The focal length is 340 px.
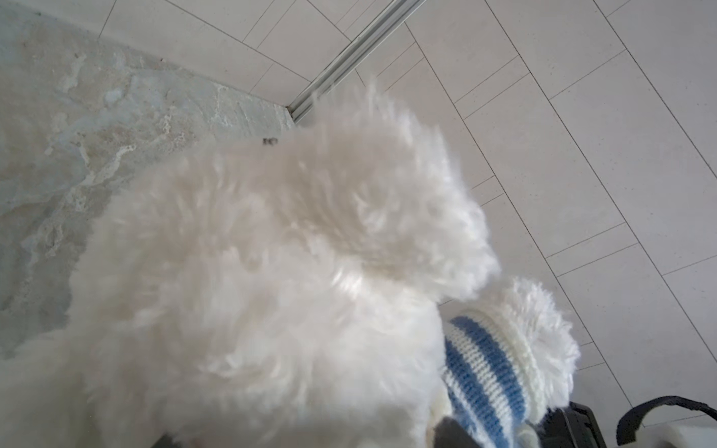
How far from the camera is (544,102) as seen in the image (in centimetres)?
68.4

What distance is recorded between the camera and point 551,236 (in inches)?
27.26

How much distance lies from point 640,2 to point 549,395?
689mm

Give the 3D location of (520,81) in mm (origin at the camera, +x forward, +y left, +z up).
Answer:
(695, -294, 245)

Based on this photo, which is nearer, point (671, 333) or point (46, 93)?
point (46, 93)

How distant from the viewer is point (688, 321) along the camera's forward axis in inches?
24.82

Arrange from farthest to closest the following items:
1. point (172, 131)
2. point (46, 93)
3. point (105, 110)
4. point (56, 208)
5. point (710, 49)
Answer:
point (710, 49)
point (172, 131)
point (105, 110)
point (46, 93)
point (56, 208)

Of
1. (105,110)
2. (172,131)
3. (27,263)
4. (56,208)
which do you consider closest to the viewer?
(27,263)

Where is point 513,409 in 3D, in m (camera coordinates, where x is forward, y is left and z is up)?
(0.167, -0.071, -0.082)

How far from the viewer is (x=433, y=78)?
2.461 feet

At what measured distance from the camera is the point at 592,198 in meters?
0.666

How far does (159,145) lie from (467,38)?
1.996 feet

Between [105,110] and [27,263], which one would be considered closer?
[27,263]

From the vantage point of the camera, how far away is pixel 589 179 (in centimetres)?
66.7

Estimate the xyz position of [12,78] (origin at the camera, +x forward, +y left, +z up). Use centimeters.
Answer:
(29.8, 34.2, 13.6)

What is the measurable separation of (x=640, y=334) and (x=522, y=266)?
7.97 inches

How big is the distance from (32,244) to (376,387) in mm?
322

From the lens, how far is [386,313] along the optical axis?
0.084 metres

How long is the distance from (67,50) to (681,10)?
0.872 m

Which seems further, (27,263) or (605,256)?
(605,256)

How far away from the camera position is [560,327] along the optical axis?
20.3cm

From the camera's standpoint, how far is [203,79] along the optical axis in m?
0.571

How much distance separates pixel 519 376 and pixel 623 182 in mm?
616
